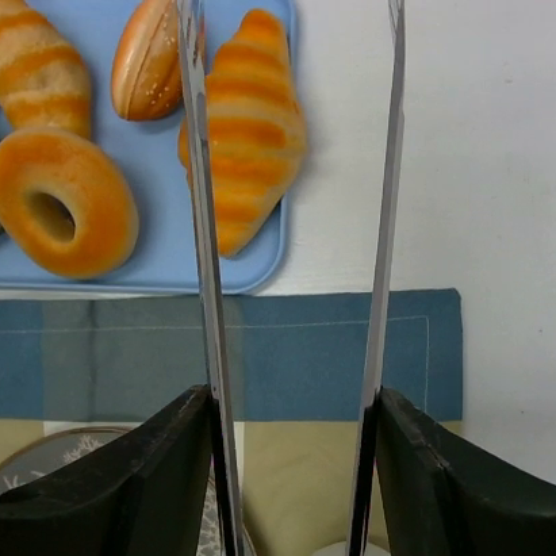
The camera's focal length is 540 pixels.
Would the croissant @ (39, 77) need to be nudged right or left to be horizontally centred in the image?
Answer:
right
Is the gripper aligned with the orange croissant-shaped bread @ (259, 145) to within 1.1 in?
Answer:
no
